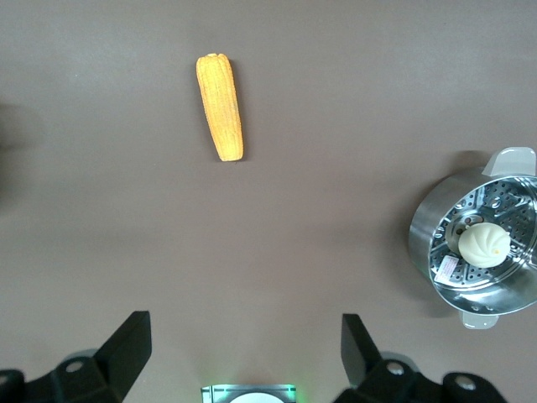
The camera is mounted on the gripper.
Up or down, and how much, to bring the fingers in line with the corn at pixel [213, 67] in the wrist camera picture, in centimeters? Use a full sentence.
The TCP, moving up or down in the tool frame to center on the corn, needs to go 21.4 cm up.
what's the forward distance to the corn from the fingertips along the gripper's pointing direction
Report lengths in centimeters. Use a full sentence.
Along where the gripper points, the separation between its tips and the corn is 31.6 cm.
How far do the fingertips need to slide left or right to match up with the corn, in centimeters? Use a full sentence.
Compared with the fingertips, the corn sits off to the side by 6.6 cm to the left.
